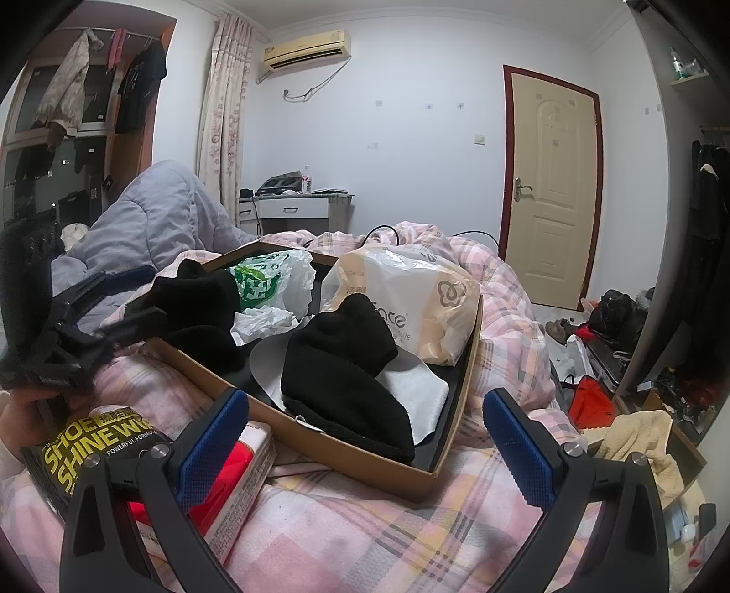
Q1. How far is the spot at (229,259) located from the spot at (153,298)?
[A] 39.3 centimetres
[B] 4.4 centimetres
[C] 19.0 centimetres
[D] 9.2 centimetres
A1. [C]

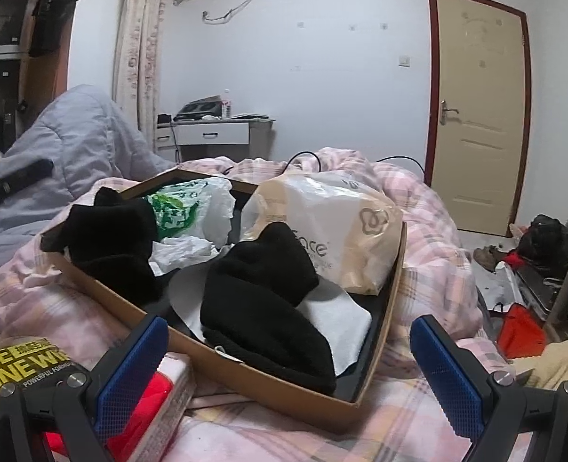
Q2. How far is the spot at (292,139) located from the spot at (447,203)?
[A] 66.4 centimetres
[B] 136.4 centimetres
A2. [B]

